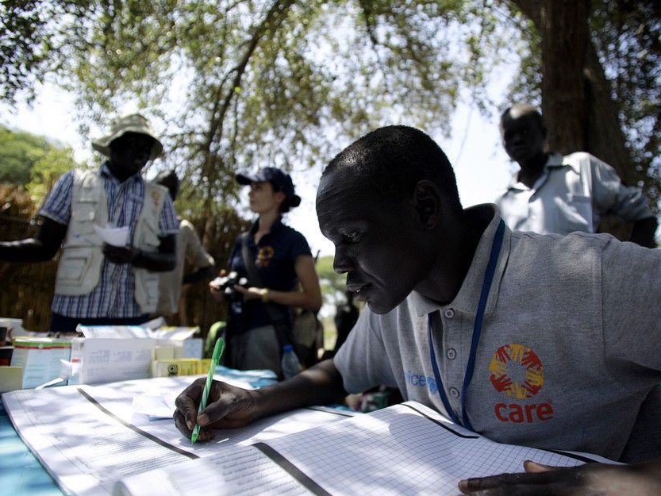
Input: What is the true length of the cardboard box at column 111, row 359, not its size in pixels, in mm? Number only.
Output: 158
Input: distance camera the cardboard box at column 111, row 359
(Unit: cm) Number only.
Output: 107.7
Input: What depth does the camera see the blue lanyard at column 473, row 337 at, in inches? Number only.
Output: 31.5
